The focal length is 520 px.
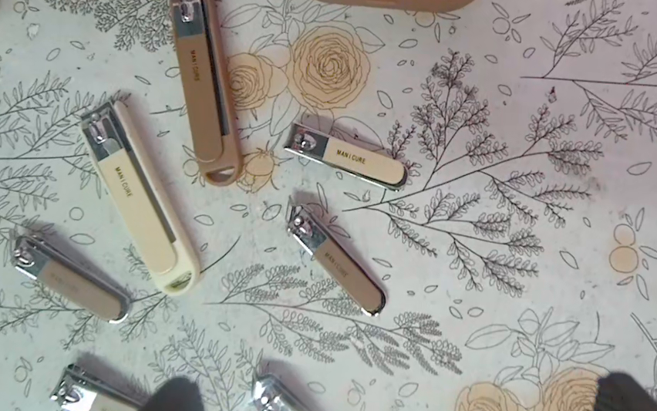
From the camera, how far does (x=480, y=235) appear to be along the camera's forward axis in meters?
0.236

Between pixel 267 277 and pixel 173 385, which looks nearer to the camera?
pixel 173 385

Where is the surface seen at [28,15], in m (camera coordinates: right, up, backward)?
(-0.148, 0.091, -0.271)

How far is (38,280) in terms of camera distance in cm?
25.3

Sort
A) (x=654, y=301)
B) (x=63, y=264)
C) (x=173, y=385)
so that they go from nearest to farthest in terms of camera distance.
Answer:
(x=173, y=385), (x=654, y=301), (x=63, y=264)

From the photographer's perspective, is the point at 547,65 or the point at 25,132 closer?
the point at 547,65

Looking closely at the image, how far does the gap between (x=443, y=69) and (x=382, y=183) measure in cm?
5.9

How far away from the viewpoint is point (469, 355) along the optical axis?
0.236m

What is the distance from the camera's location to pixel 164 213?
0.249 m

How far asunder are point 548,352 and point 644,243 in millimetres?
63

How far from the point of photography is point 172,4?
245mm

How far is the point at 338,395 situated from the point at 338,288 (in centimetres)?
4.2

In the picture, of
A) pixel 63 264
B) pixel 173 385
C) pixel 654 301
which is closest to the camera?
pixel 173 385

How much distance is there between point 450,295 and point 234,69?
0.142m

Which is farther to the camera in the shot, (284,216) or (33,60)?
(33,60)

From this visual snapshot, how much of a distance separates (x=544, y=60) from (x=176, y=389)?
0.678 ft

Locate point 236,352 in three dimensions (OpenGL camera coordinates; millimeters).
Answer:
(-39, -59, -251)

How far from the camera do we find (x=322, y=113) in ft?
0.810

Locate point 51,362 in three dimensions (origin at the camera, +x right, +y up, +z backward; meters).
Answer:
(-0.121, -0.062, -0.264)

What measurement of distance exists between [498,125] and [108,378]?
0.673 ft

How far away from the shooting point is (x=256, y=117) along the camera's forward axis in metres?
0.252

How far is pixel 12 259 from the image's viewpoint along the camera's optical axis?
255 mm

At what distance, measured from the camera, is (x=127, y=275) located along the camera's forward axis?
25.9 centimetres
